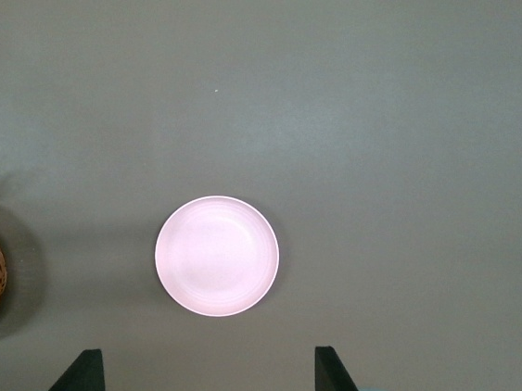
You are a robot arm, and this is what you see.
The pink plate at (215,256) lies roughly 0.42 meters from the fingertips.
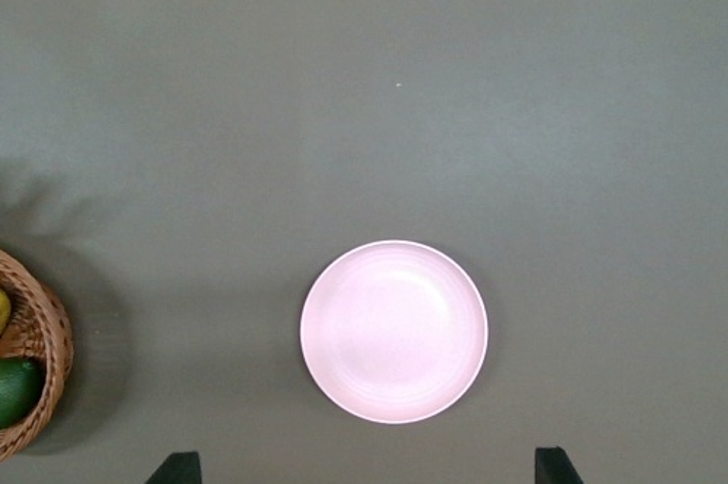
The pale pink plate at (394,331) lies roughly 0.44 meters from the fingertips.
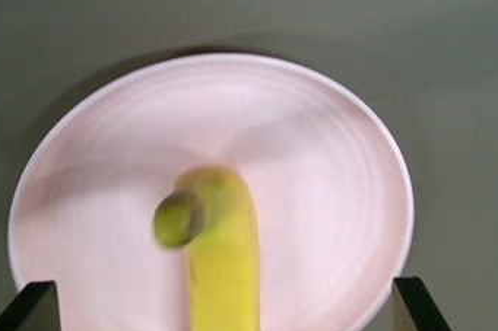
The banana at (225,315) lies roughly 0.09 meters from the fingertips.
